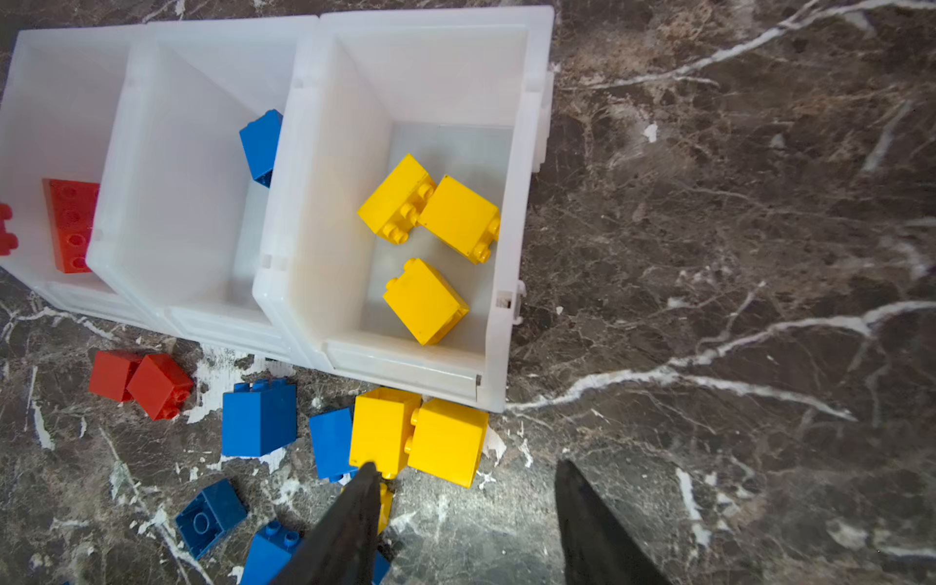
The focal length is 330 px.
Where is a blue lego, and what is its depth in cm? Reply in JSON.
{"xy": [216, 513], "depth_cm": 22.5}
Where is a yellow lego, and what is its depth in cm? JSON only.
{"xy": [420, 297], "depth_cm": 19.4}
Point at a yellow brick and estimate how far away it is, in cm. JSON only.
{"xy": [459, 216], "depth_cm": 19.2}
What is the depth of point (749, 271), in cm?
18.9
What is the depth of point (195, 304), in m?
0.23
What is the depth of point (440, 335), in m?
0.21
